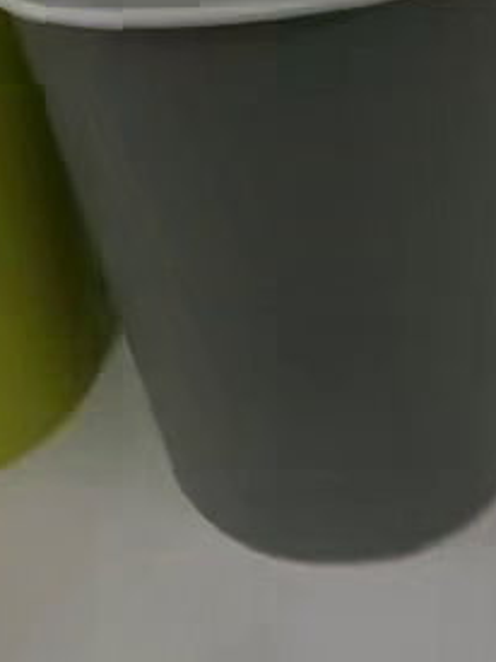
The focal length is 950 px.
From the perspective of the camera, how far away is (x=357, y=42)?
24.3 centimetres

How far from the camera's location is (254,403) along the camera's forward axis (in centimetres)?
33.7

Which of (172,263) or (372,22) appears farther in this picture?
(172,263)

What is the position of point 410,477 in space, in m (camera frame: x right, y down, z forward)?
(0.059, 0.052, 0.360)

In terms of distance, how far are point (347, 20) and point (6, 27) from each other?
0.579ft

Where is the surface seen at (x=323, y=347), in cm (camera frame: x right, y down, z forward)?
(2.5, 0.5, 31.6)

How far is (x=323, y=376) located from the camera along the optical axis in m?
0.324

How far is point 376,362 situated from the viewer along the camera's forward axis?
1.052ft

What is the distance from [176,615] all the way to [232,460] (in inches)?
2.44

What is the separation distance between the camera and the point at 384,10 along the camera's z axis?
0.239 meters

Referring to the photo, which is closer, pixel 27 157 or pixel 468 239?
pixel 468 239

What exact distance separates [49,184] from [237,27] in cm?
19.8

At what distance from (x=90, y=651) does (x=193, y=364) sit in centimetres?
11.5

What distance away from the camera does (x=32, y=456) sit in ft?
1.506

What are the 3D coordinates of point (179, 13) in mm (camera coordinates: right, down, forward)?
(-18, -84, 241)

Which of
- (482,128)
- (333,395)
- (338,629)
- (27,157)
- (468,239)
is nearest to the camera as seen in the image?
(482,128)

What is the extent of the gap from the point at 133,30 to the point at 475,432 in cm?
20.1

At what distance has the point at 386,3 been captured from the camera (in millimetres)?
238

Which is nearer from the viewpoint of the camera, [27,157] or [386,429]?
[386,429]

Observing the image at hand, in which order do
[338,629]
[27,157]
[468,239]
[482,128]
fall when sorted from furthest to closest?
[27,157] → [338,629] → [468,239] → [482,128]

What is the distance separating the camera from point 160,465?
0.443 metres

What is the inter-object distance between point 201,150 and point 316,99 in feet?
0.124

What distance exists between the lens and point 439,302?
0.312 metres
